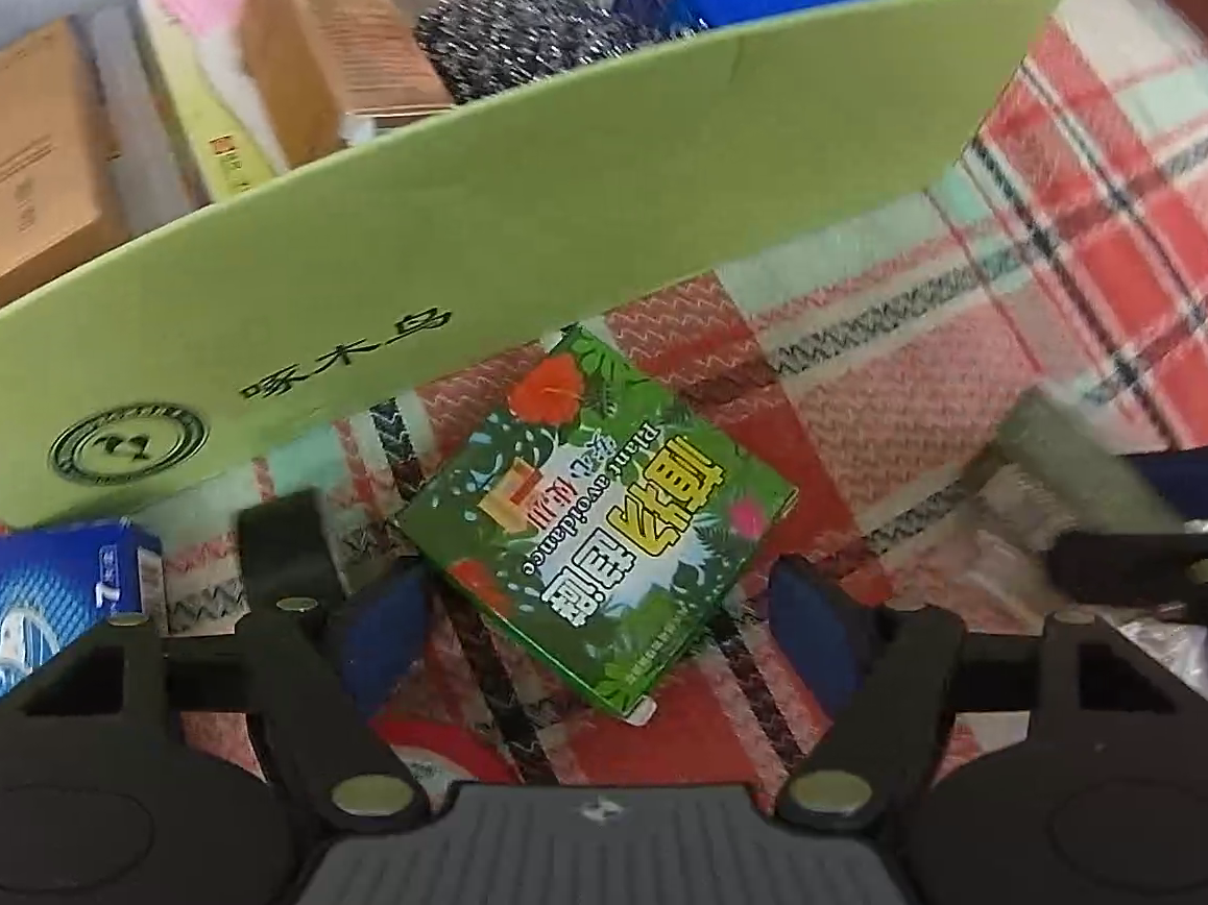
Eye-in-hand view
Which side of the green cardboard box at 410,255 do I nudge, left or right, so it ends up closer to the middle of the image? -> left
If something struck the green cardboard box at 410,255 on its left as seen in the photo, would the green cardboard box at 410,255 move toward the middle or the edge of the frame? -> the middle
